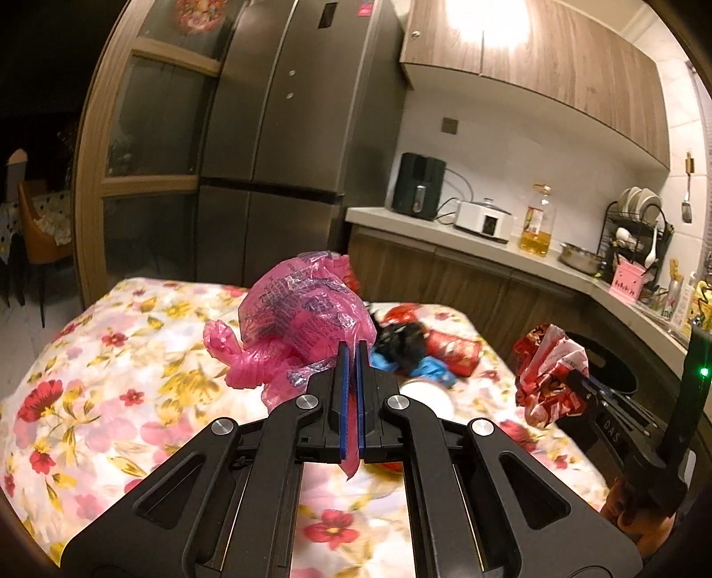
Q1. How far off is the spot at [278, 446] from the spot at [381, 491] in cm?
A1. about 19.6cm

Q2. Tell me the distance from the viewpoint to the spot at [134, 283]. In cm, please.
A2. about 42.0cm

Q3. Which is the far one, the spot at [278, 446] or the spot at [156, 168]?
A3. the spot at [156, 168]

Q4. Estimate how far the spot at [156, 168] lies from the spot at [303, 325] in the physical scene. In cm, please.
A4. about 124.7cm

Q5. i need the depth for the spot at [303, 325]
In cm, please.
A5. about 12.8cm

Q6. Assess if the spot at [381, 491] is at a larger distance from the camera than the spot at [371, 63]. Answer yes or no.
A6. no

